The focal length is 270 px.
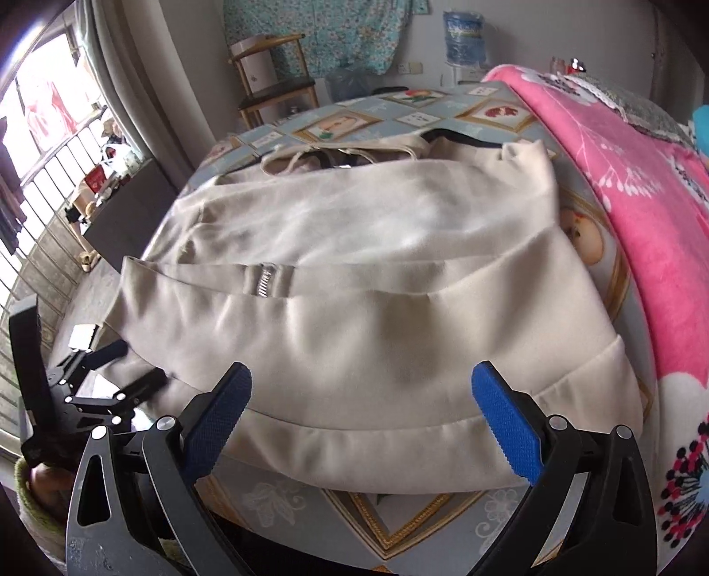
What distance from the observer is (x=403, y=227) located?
21.5cm

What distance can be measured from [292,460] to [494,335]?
0.458ft

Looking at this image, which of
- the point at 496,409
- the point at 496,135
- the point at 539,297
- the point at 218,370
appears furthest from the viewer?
the point at 496,135

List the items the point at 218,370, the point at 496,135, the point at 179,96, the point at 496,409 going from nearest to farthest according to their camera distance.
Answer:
1. the point at 496,409
2. the point at 218,370
3. the point at 496,135
4. the point at 179,96

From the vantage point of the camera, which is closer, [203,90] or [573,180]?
[573,180]

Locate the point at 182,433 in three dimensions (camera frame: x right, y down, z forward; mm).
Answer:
(-54, 43, 61)

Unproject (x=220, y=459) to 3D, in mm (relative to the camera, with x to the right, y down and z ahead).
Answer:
(-102, 122, 149)

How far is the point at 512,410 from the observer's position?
0.242 ft

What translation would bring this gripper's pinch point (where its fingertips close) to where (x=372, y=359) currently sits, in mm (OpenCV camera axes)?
(5, 5, 31)

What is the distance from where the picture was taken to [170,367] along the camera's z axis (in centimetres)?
18.0

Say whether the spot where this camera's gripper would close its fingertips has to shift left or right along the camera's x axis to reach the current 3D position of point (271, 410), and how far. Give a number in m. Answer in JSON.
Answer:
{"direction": "left", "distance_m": 0.057}

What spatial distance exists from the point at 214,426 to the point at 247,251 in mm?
203

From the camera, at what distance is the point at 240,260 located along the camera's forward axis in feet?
0.789

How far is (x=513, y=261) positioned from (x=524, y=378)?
2.99 inches

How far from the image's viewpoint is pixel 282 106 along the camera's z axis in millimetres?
1504

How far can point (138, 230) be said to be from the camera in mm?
1064

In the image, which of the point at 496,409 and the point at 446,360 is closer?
the point at 496,409

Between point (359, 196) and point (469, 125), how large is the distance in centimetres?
25.3

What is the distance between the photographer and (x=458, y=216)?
21.1 cm

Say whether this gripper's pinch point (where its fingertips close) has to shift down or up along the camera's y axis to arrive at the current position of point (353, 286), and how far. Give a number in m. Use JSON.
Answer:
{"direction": "up", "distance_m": 0.039}

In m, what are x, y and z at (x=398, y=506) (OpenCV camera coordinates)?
(0.021, 0.125, 0.120)

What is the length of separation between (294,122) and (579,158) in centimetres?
52.7

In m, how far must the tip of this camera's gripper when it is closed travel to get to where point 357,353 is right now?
0.035

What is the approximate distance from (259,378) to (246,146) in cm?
48.7

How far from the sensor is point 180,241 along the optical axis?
0.270 metres

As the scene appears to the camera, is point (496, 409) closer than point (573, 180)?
Yes

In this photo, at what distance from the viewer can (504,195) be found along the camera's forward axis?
0.722 feet
